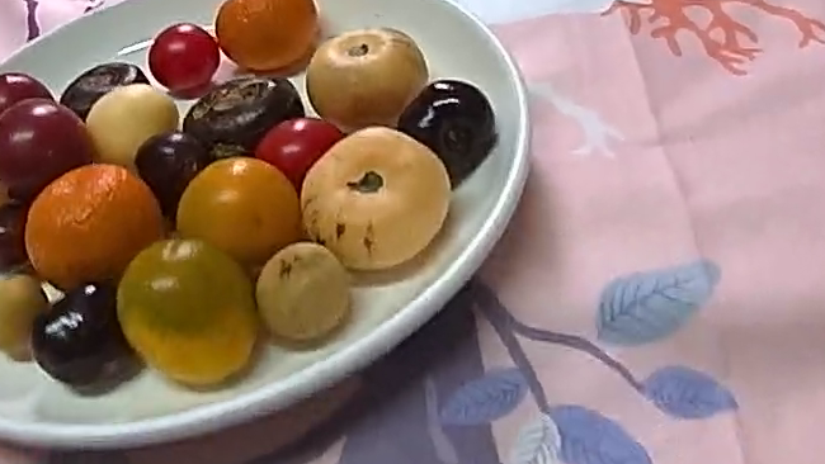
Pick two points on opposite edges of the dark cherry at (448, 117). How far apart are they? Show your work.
True size ≈ 3.1 cm
Opposite edges: (421, 90), (486, 155)
Apparent size = √((486 − 421)² + (155 − 90)²) = 92 px
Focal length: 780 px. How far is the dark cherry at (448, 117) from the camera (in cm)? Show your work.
Distance from the camera = focal length × true size ÷ apparent size = 780 × 3.1 ÷ 92 = 26.3 cm
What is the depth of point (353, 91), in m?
0.276
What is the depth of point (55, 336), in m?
0.223
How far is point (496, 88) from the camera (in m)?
0.266
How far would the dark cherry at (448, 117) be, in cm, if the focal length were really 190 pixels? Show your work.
Distance from the camera = focal length × true size ÷ apparent size = 190 × 3.1 ÷ 92 = 6.4 cm
